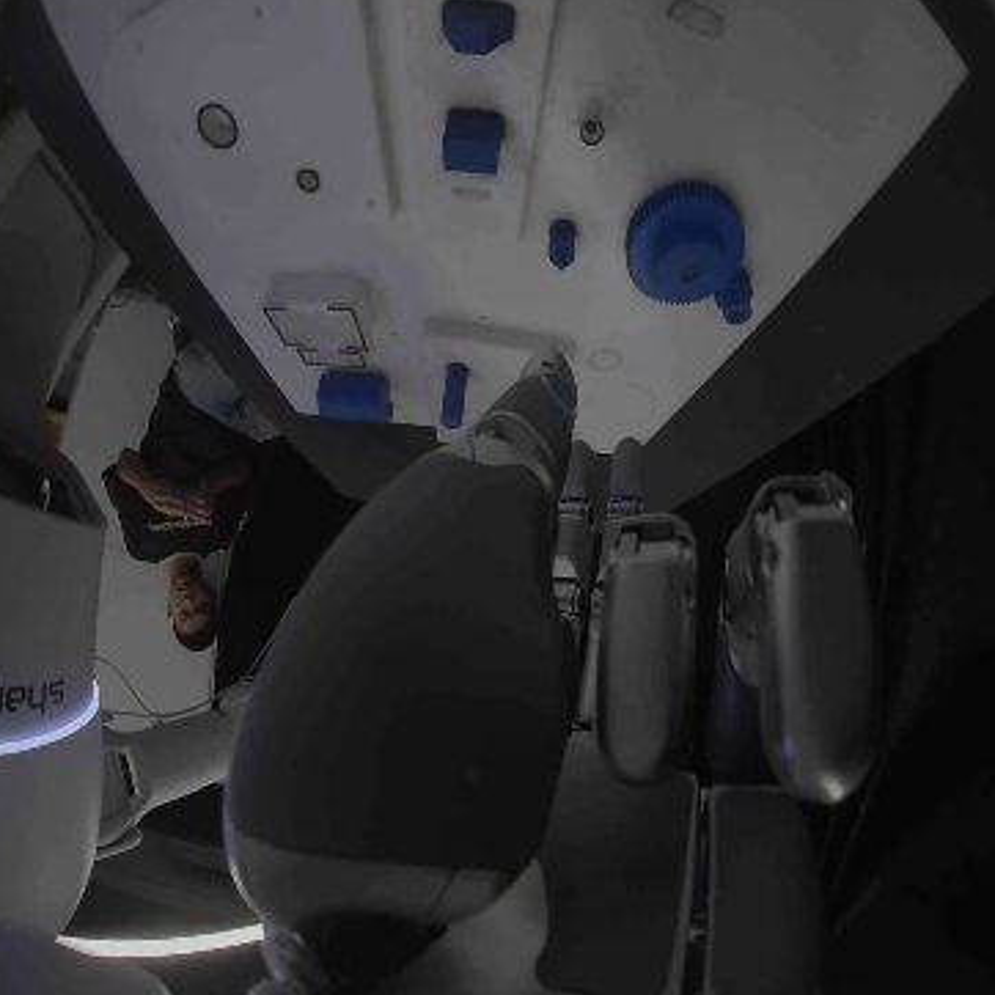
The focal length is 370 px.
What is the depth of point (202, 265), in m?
0.18
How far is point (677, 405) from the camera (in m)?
0.28
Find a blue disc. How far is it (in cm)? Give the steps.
Position in the image: (683, 246)
Edge pixels: (685, 185), (685, 303)
Size in the image = 303 - 185 = 118 px
Actual size: about 4.8 cm
Depth = focal length * actual size / size in the image = 370 * 4.8 / 118 = 15.1 cm
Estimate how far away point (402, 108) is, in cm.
11.8
